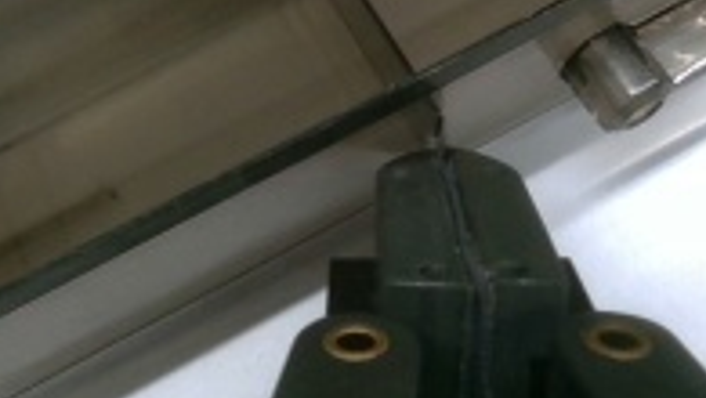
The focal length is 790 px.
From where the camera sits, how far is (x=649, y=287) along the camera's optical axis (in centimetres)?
11.2

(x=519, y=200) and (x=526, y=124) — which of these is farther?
(x=526, y=124)

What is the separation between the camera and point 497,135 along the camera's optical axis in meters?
0.112

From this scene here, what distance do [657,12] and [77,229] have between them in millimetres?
87

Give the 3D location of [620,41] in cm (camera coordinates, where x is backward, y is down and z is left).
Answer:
(-8.9, -1.8, -3.1)

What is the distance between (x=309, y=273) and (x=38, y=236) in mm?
46

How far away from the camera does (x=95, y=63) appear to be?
81mm

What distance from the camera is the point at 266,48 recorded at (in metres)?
0.127

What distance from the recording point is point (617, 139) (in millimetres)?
119

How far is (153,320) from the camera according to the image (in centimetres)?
11.4

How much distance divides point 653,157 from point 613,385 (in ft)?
0.206

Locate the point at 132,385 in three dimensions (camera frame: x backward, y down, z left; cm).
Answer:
(-11.4, 2.7, 3.2)

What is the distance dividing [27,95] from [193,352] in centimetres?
4.8

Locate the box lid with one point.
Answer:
(45, 45)

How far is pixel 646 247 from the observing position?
113 mm

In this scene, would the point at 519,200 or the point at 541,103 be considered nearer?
the point at 519,200

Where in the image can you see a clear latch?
(693, 37)

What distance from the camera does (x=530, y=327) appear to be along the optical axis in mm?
73
